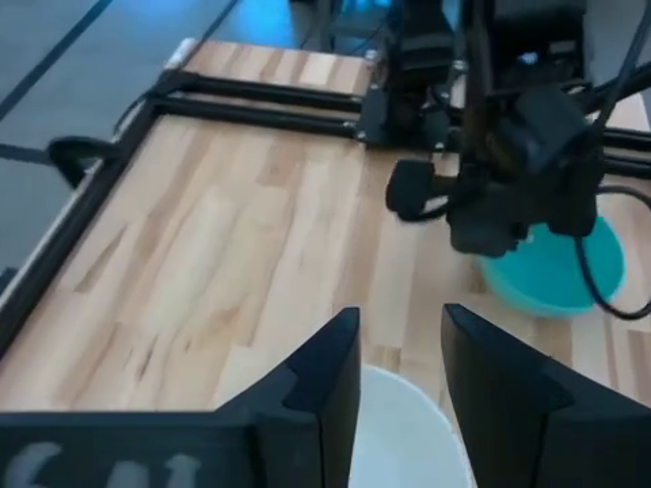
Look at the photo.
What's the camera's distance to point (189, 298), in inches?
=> 19.6 in
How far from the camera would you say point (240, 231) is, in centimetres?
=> 54.7 cm
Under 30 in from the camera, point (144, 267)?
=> yes
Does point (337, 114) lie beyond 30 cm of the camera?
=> yes
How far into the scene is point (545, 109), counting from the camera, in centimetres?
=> 26.7 cm
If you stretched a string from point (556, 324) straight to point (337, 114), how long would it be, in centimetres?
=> 41.1 cm
